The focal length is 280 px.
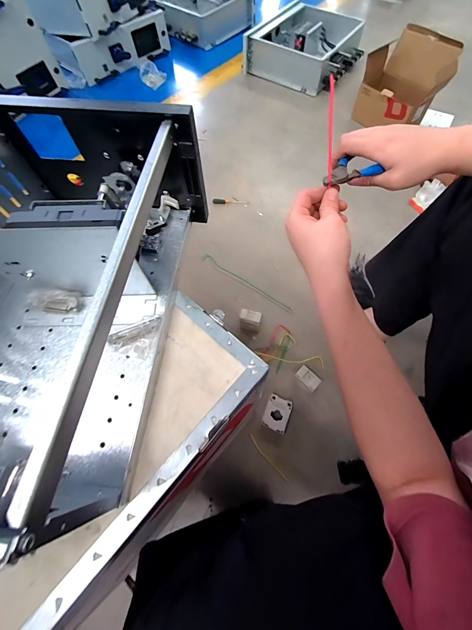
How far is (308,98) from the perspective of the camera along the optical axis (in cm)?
133.8

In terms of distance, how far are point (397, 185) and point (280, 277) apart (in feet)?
1.947

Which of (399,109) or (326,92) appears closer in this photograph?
(399,109)

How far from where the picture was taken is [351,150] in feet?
1.219

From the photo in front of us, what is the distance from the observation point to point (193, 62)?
162.0 cm

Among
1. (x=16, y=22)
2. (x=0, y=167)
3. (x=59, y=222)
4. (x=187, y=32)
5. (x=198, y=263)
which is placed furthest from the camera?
(x=187, y=32)

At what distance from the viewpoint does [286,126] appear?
1262 millimetres

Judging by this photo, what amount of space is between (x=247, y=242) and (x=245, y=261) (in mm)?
78

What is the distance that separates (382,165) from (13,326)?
0.552 meters

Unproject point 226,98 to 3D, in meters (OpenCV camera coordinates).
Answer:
(-0.049, -1.104, 1.315)

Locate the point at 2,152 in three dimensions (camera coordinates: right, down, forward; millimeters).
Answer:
(-338, -237, 394)

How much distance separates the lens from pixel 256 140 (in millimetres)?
1207

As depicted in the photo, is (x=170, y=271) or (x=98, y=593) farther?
(x=98, y=593)

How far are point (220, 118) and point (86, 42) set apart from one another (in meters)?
0.824

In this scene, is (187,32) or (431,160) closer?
(431,160)

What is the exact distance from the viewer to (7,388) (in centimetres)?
37.2

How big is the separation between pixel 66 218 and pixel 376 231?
3.316 ft

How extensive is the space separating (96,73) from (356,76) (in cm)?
145.6

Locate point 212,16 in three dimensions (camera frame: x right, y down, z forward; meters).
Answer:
(-0.139, -1.772, 1.476)

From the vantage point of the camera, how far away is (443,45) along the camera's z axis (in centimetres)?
96.8

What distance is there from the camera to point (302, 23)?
4.596 feet

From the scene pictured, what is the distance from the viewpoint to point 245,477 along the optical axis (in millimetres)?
756

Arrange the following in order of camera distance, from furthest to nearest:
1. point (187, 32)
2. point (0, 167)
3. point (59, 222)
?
point (187, 32) → point (0, 167) → point (59, 222)
